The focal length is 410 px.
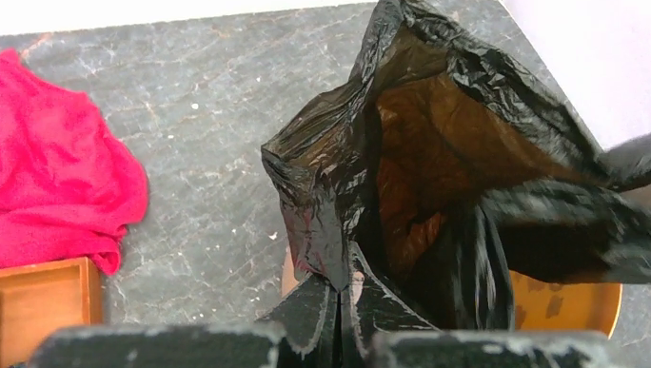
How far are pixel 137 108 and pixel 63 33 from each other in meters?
0.145

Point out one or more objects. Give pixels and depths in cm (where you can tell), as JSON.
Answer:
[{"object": "trash bin", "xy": [565, 303], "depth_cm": 31.1}, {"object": "trash bag", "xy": [318, 180]}]

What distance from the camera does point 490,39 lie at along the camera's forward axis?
753mm

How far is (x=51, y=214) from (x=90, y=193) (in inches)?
1.76

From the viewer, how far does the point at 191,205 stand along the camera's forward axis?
48.5 centimetres

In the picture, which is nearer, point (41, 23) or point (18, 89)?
point (18, 89)

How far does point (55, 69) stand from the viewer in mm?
523

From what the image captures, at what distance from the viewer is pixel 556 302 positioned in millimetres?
318

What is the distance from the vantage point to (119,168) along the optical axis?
470 mm

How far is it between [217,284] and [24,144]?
0.241 metres

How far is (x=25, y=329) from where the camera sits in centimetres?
39.3

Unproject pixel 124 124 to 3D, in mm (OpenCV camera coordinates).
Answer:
(-242, -72, 511)

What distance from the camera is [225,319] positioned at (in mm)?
437

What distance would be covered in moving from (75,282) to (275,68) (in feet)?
1.210

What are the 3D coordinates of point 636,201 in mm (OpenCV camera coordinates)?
(149, 8, 188)

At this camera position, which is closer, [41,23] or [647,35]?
[41,23]

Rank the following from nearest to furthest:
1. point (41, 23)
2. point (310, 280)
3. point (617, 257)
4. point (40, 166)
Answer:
point (310, 280)
point (617, 257)
point (40, 166)
point (41, 23)

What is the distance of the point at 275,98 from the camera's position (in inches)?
22.82
